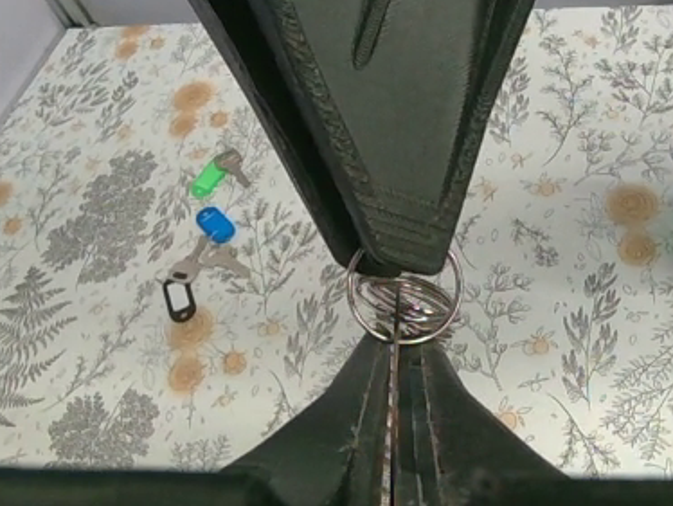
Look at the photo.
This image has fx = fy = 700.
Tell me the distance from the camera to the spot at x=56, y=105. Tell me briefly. The spot at x=56, y=105 sits about 798 mm away.
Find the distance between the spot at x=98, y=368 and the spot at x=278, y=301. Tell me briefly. Looks like 152 mm.
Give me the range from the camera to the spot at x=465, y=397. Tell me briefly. The camera is 103 mm from the spot at x=465, y=397.
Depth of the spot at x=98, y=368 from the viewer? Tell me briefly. Maybe 573 mm.
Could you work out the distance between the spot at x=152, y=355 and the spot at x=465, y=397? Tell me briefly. Looks like 493 mm.
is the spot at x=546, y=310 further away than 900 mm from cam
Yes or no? No.
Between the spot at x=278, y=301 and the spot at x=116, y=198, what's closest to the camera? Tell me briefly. The spot at x=278, y=301, by the look of it.
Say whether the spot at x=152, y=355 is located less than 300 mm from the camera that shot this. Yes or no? No.
